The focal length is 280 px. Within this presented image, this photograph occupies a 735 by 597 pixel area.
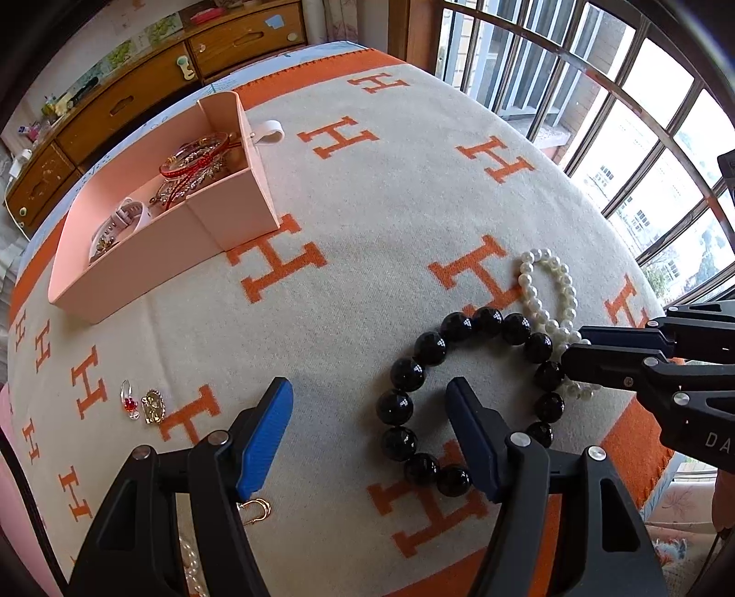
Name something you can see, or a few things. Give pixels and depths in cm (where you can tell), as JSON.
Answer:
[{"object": "pink tray", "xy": [152, 257], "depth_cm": 12.3}, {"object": "gold pin", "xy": [255, 508], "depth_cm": 10.4}, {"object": "white pearl bracelet", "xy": [549, 294]}, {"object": "black bead bracelet", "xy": [408, 374]}, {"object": "wooden dresser", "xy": [152, 92]}]

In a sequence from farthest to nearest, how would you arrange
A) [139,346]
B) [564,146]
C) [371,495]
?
[564,146], [139,346], [371,495]

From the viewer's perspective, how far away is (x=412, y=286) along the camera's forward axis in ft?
0.457

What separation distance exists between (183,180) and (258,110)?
12.0 centimetres

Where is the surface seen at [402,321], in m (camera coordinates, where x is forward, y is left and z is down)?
(0.134, -0.017, 0.005)

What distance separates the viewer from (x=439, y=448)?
11.3 centimetres

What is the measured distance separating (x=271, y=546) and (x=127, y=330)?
155 mm

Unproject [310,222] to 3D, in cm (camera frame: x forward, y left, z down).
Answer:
(15.5, 3.2, -5.1)

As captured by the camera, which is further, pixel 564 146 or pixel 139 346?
pixel 564 146

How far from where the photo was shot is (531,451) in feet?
0.212

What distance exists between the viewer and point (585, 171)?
3.305 ft

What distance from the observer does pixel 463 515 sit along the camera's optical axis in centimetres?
10.1

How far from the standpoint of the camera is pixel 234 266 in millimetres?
147

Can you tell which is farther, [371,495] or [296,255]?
[296,255]

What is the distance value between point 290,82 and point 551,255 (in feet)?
0.985

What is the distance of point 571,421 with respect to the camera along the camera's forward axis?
0.112 metres

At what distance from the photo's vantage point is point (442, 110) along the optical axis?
0.195 m

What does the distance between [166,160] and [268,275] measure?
14.9 centimetres
